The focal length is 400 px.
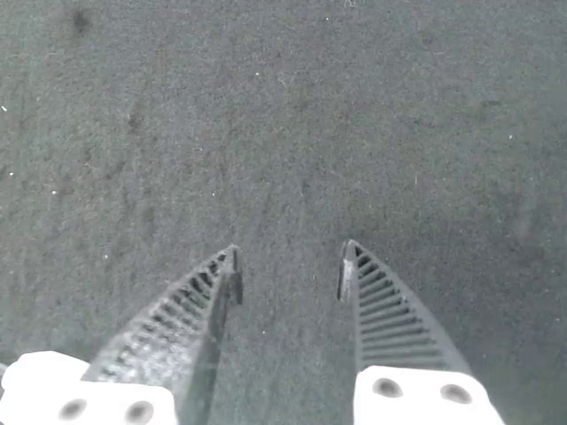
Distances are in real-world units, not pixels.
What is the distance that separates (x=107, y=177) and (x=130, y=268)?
4.9 cm

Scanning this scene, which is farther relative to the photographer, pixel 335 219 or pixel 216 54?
pixel 216 54

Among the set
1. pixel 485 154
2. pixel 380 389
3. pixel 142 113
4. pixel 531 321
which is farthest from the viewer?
pixel 142 113

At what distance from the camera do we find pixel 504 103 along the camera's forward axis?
7.21 inches

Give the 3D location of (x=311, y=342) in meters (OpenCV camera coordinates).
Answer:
(0.014, 0.057, 0.167)

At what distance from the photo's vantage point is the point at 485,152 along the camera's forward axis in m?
0.178

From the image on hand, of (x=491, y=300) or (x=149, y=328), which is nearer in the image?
(x=149, y=328)

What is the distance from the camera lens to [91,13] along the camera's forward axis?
9.10 inches

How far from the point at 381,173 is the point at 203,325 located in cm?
11.6

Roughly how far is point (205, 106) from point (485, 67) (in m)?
0.136

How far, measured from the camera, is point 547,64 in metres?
0.185

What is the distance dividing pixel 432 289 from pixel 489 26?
130 mm

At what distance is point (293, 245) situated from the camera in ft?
0.588

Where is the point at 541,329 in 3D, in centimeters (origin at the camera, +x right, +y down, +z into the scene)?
(10.2, 4.8, 15.7)

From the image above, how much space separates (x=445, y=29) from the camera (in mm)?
197

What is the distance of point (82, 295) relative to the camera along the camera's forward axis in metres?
0.187

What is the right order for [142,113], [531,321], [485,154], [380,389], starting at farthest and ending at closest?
[142,113], [485,154], [531,321], [380,389]

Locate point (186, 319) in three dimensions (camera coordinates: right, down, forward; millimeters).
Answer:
(-22, 27, 98)

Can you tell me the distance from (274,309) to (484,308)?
8.5cm

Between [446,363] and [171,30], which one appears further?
[171,30]

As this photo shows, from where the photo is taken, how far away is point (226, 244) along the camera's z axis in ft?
0.604

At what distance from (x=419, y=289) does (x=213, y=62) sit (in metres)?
0.150

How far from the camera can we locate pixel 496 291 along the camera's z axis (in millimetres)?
163
